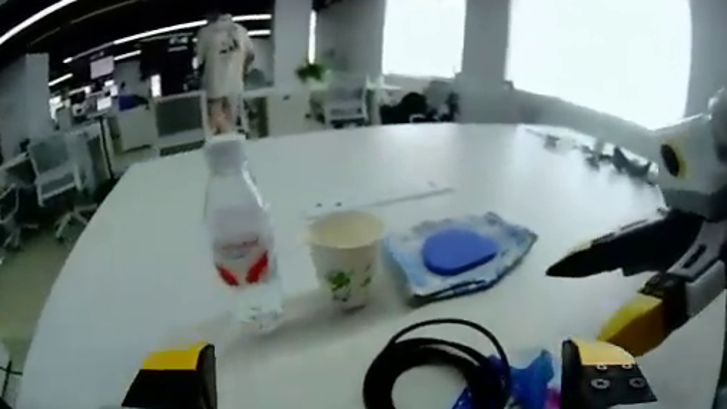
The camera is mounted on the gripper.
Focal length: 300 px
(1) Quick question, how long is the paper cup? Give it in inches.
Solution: 3.8
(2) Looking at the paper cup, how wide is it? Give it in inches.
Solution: 2.3
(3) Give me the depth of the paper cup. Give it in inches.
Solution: 11.3
